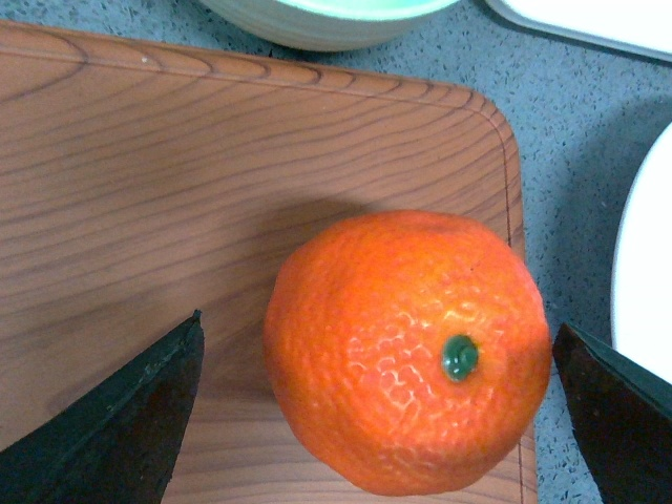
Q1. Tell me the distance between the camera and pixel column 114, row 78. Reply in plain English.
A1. The estimated depth of pixel column 114, row 78 from the camera is 13.6 centimetres.

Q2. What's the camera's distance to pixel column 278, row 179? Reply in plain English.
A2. From the lens, pixel column 278, row 179 is about 14.9 centimetres away.

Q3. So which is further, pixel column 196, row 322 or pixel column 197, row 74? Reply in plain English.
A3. For pixel column 196, row 322 versus pixel column 197, row 74, the deeper object is pixel column 197, row 74.

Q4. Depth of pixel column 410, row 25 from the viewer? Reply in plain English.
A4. The distance from the camera to pixel column 410, row 25 comes out to 12.5 centimetres.

